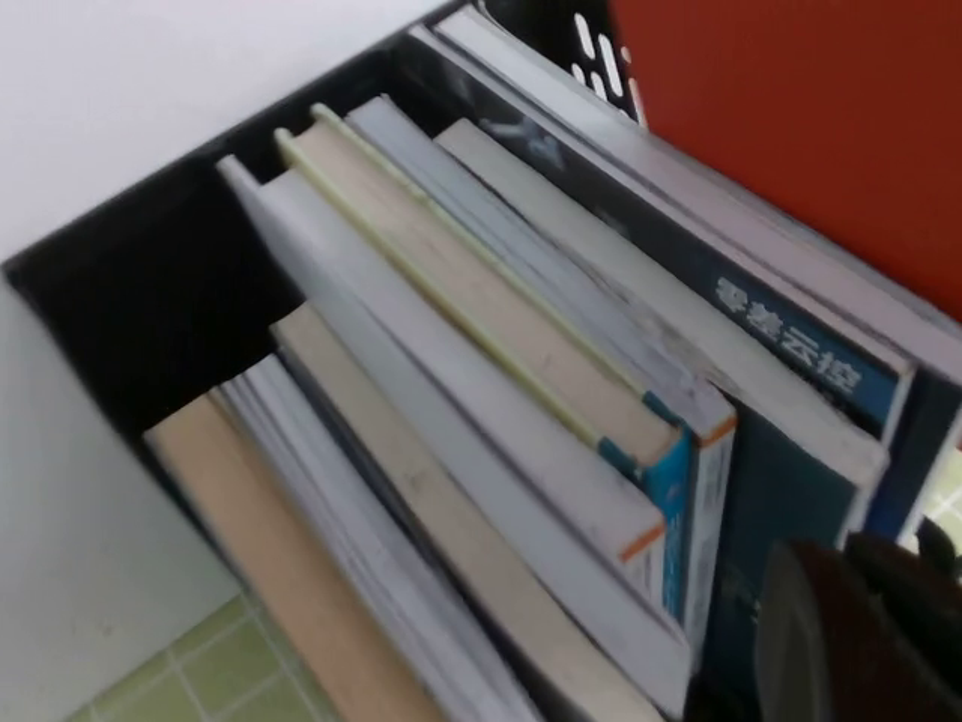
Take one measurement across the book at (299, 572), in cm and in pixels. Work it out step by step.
True size ≈ 2.4 cm
Endpoints: (262, 599), (329, 552)
Size in pixels = √((329 − 262)² + (599 − 552)²) = 82 px
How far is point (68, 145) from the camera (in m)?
0.320
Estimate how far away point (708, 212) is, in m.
0.240
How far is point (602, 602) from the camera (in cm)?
24.5
